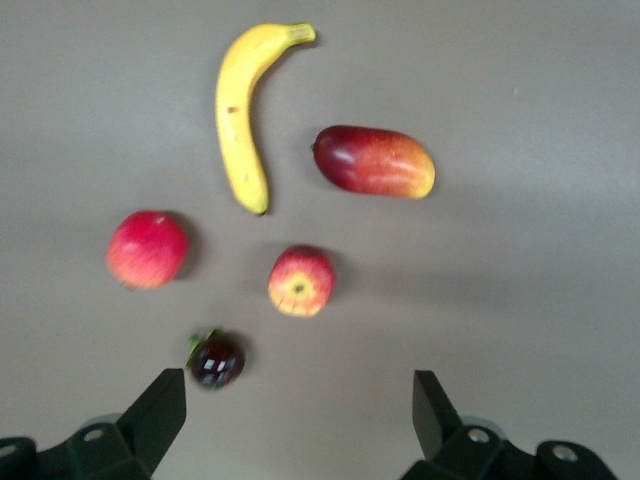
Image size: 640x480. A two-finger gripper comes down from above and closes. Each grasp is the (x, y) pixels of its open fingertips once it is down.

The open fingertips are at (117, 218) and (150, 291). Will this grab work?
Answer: Yes

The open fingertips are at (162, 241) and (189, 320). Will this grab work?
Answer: No

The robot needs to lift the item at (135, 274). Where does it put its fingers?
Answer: [[130, 208], [170, 287]]

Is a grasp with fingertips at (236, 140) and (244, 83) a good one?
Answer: No

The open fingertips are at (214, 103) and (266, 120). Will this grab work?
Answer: Yes

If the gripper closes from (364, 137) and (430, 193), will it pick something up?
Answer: No

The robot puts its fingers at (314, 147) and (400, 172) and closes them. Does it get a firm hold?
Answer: No

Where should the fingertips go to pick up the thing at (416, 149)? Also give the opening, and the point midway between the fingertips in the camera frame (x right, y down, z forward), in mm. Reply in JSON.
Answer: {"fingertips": [[367, 204], [378, 118]], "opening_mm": 84, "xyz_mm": [49, -81, 384]}

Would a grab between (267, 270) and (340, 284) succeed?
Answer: Yes

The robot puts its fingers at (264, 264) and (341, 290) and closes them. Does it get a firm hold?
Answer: Yes

